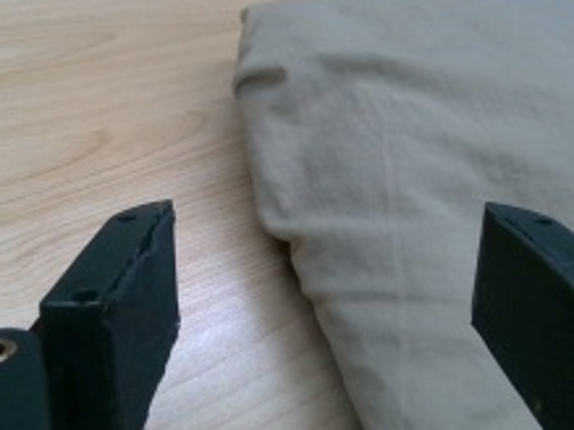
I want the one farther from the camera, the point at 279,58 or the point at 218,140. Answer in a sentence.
The point at 218,140 is the farther one.
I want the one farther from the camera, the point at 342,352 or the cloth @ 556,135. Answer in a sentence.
The cloth @ 556,135 is the farther one.
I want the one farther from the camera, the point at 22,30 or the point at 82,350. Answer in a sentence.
The point at 22,30 is the farther one.
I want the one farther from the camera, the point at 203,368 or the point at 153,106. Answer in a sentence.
The point at 153,106 is the farther one.
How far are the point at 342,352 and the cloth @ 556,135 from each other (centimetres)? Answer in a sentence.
It's about 10.4 centimeters.
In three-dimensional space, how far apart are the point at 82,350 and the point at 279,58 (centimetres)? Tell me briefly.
Roughly 14.4 centimeters.
